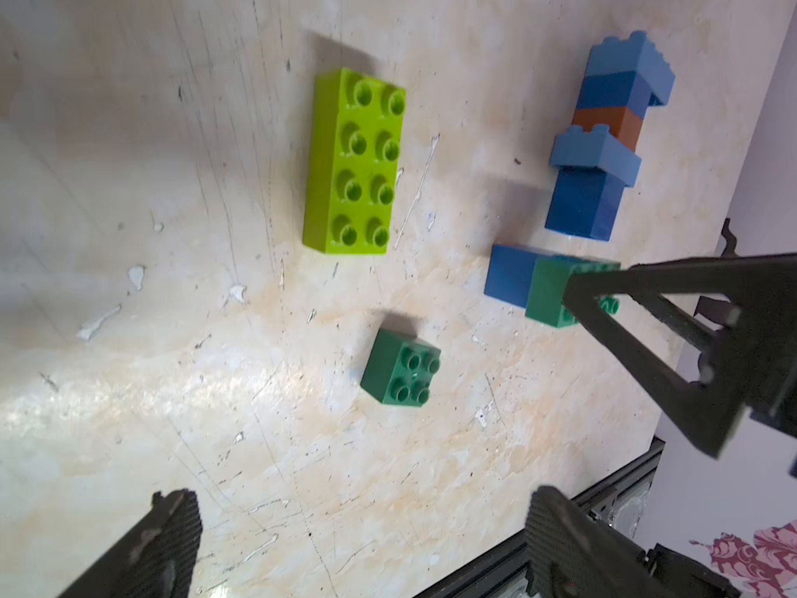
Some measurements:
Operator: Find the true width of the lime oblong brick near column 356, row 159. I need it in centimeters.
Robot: Approximately 3.5 centimeters.
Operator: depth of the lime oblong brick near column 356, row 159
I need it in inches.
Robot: Approximately 5.9 inches.
